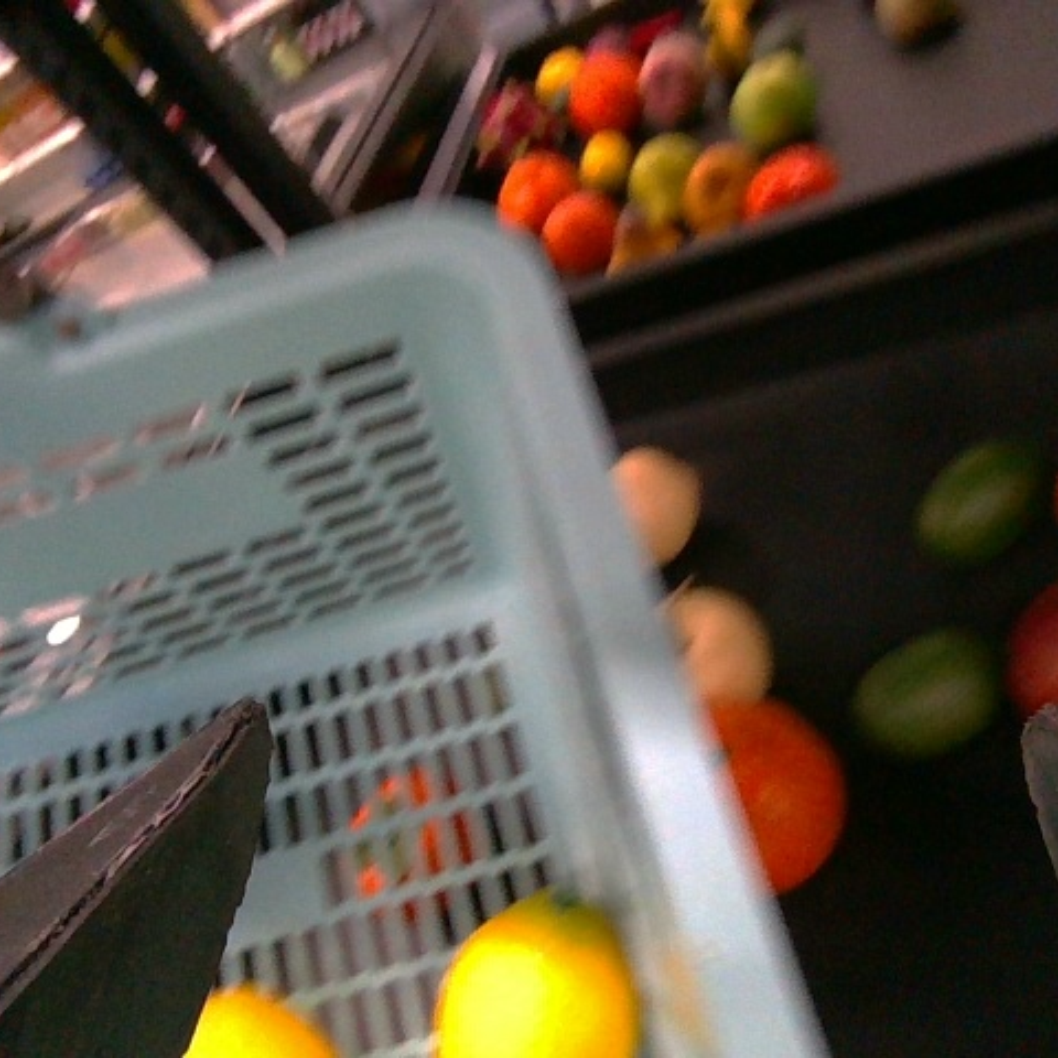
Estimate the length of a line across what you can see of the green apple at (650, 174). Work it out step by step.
True span ~ 6.2 cm
Edge pixels: (630, 168), (685, 185)
Span in the image = sqrt((685 - 630)**2 + (185 - 168)**2) = 58 px
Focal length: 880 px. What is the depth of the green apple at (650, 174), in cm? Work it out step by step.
Distance = focal length * true span / span in the image = 880 * 6.2 / 58 = 94.1 cm
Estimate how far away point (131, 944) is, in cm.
7.3
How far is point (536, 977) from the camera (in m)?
0.272
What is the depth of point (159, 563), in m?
0.302
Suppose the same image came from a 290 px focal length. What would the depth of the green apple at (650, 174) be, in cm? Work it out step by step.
Distance = focal length * true span / span in the image = 290 * 6.2 / 58 = 31.0 cm
